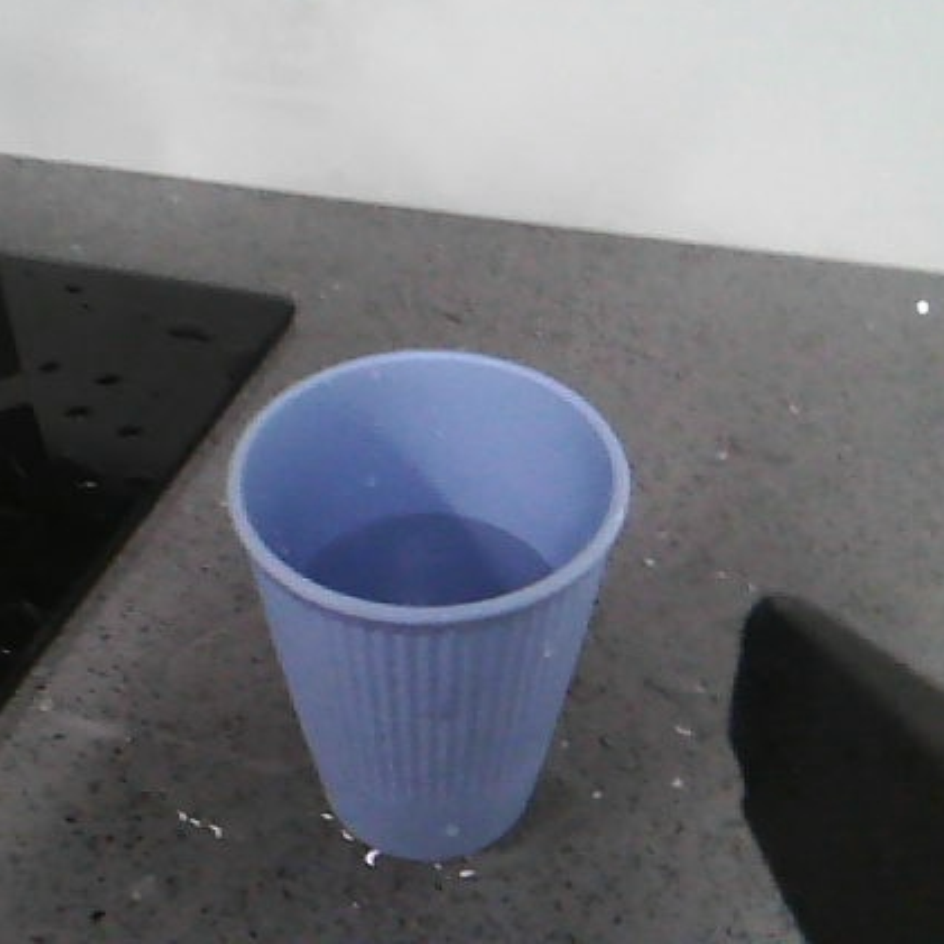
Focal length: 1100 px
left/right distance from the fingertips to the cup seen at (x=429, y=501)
1.8cm right
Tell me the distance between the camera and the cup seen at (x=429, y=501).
27.6cm
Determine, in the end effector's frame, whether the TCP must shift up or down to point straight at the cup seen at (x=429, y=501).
down
